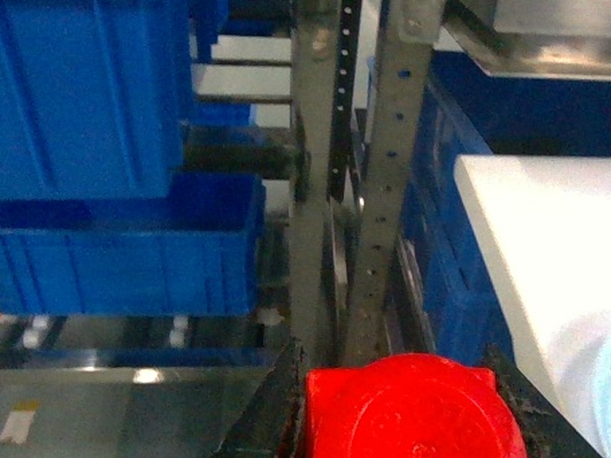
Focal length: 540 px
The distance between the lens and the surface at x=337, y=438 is 2.8in.
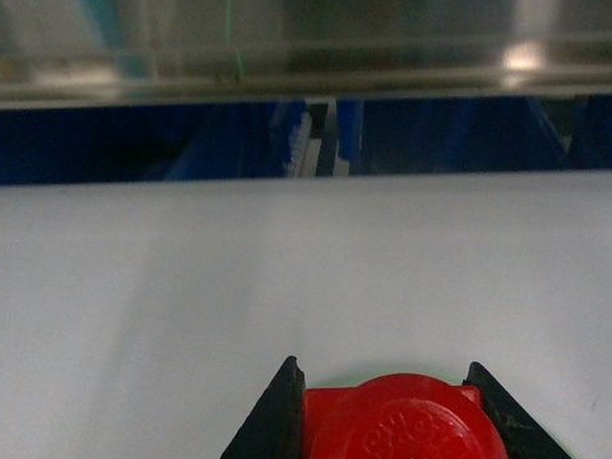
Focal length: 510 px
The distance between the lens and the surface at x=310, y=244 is 13.6in.
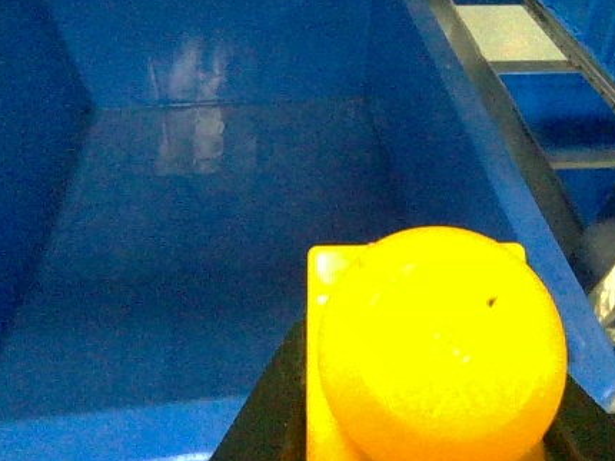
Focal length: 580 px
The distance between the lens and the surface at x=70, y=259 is 19.0in.
